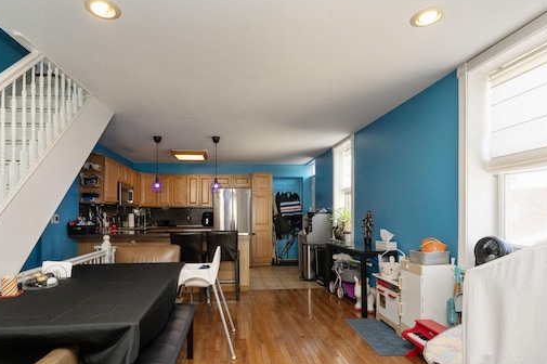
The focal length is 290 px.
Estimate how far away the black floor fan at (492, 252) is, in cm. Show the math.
Opposite edges: (474, 262), (511, 248)
Real size ~ 28.5 cm
Apparent size = sqrt((511 - 474)**2 + (262 - 248)**2) = 40 px
Depth = focal length * real size / apparent size = 290 * 28.5 / 40 = 206.6 cm
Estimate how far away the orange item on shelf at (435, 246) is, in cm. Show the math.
Opposite edges: (419, 246), (447, 246)
Real size ~ 26.3 cm
Apparent size = 447 - 419 = 28 px
Depth = focal length * real size / apparent size = 290 * 26.3 / 28 = 272.4 cm
